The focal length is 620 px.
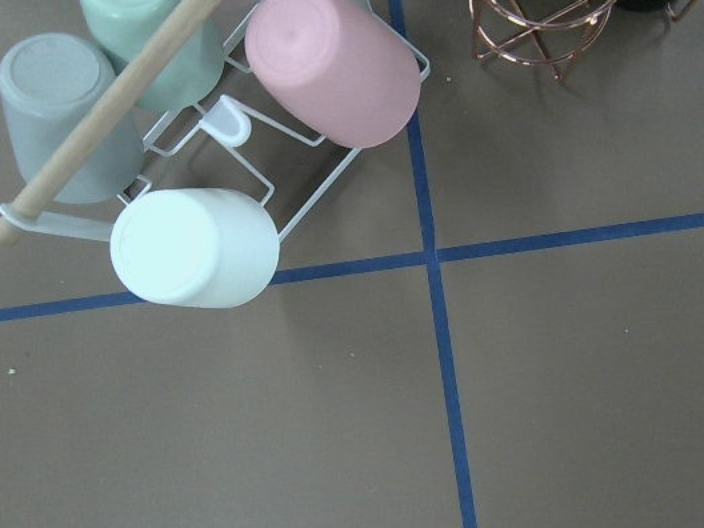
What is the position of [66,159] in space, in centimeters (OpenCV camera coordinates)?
(-13.9, -5.1, 30.4)

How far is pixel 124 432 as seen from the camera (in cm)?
48.8

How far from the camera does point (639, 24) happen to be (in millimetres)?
427

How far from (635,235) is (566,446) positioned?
0.155m

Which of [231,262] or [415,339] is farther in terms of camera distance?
[415,339]

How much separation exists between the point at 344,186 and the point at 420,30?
0.418 ft

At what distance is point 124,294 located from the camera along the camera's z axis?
48.9 centimetres

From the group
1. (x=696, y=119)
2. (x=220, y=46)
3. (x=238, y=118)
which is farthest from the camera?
(x=696, y=119)

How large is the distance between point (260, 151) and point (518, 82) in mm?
196

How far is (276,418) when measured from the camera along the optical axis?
46.8cm

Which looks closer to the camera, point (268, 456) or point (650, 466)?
point (650, 466)

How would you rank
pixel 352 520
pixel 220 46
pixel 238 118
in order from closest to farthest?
pixel 238 118, pixel 220 46, pixel 352 520

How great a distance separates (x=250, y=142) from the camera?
0.473m

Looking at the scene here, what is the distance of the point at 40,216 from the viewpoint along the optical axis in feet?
1.082

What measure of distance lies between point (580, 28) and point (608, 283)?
0.595ft

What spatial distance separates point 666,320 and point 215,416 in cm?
33.3

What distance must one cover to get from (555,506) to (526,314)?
0.135 meters

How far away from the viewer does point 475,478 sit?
0.444 metres

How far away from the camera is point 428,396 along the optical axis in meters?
0.449

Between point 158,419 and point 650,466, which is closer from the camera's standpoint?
point 650,466

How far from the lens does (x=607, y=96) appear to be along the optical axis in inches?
16.93

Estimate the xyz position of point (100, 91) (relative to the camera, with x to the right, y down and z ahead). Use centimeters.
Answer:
(-13.4, -9.2, 33.2)

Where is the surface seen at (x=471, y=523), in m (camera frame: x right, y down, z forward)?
(0.085, 0.185, 0.444)
